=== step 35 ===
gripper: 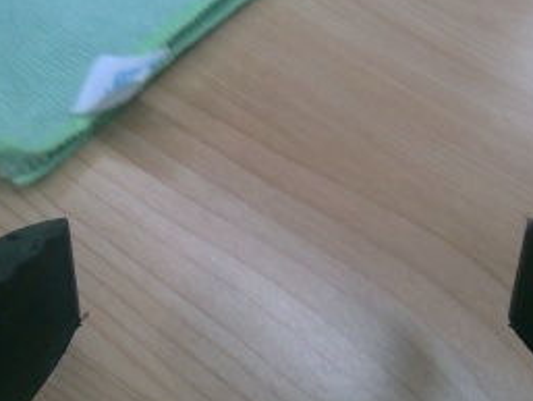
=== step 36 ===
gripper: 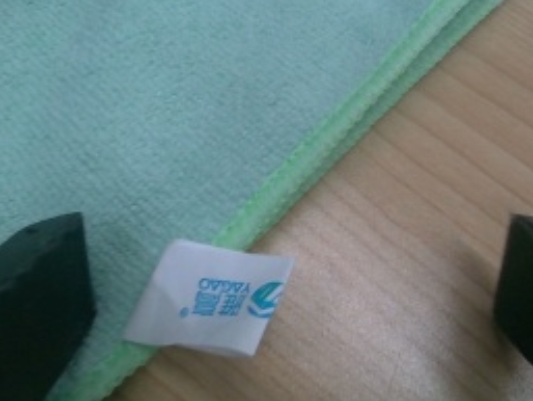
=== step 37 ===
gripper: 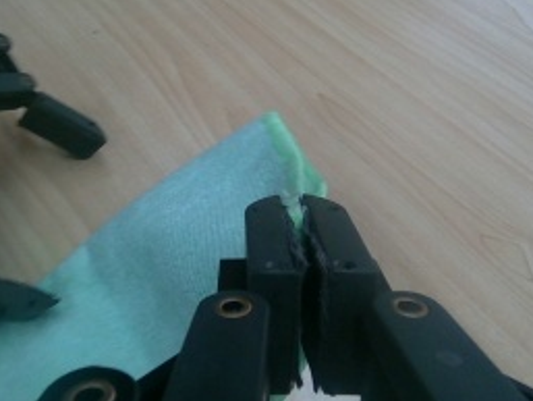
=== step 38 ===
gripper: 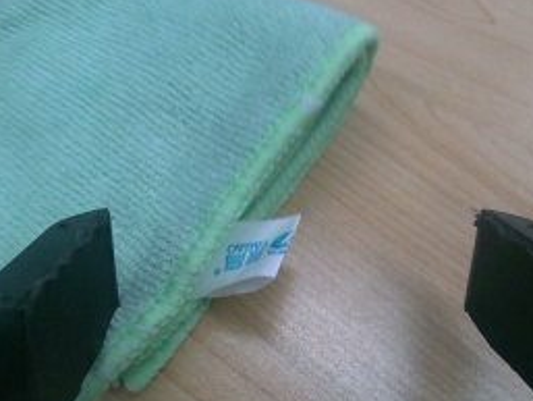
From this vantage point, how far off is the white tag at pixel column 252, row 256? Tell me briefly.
I'd say 9.3 centimetres.
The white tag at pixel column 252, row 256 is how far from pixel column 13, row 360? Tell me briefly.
It's about 4.7 centimetres.
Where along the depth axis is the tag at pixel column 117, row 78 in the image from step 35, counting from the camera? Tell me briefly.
Maybe 14.2 centimetres.
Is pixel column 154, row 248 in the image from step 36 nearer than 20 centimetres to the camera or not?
Yes
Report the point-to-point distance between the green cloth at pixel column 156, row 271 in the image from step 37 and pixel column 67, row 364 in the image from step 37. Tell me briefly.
The distance is about 5.4 centimetres.
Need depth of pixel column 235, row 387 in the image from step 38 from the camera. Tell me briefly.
I'd estimate 10.6 centimetres.
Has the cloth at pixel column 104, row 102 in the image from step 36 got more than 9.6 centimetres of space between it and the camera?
Yes
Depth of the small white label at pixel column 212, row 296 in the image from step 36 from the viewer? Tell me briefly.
It's roughly 9.8 centimetres from the lens.
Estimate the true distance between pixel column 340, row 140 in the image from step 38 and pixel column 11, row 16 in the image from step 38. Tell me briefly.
roughly 11.0 centimetres
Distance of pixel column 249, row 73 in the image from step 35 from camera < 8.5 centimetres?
No
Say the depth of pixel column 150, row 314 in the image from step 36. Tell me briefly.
It's roughly 9.7 centimetres from the lens.
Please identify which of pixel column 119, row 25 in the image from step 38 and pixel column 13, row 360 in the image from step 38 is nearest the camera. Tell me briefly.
Pixel column 13, row 360 in the image from step 38, it seems.
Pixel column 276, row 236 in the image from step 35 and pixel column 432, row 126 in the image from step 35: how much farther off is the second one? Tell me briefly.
2.4 centimetres behind.
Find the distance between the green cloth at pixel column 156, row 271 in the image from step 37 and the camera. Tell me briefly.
20.8 centimetres or so.
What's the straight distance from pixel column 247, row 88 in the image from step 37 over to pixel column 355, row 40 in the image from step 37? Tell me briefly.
approx 9.0 centimetres
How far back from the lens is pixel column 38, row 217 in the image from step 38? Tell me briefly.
Roughly 10.1 centimetres.
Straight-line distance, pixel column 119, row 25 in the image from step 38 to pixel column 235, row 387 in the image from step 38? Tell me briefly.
My estimate is 10.4 centimetres.
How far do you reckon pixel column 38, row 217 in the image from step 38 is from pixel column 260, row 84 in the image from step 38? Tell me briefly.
It comes to 5.9 centimetres.
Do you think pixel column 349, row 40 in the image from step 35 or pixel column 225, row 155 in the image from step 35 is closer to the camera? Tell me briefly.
Pretty sure it's pixel column 225, row 155 in the image from step 35.
